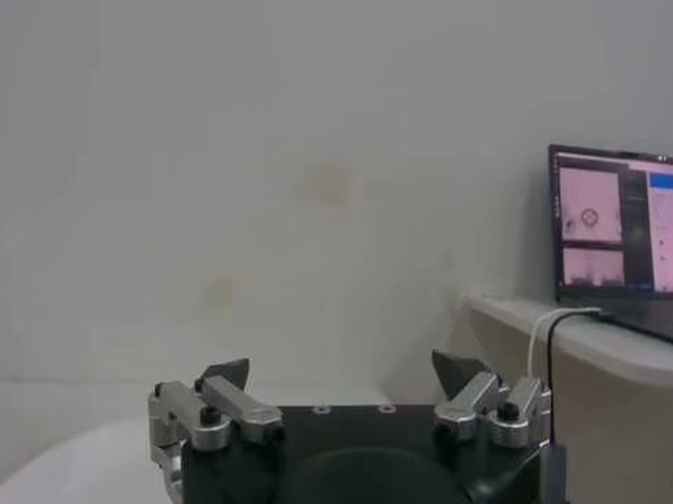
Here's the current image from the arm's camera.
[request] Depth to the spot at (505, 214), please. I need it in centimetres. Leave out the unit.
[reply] 74.8
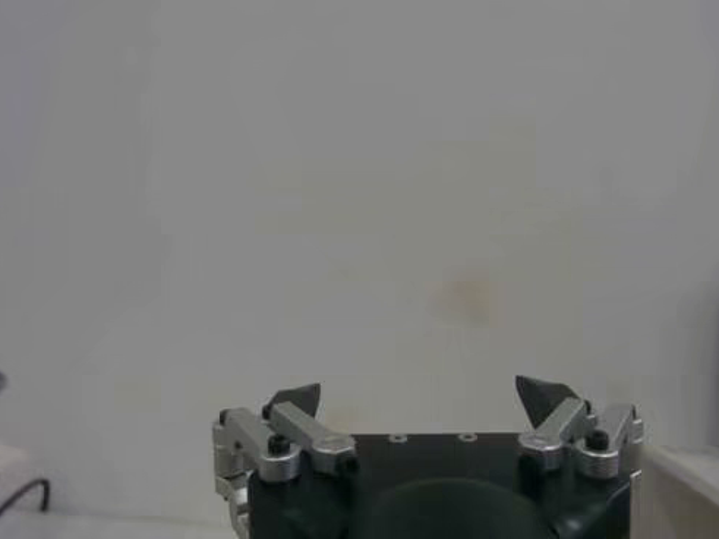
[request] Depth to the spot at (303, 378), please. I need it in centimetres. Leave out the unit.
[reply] 61.9
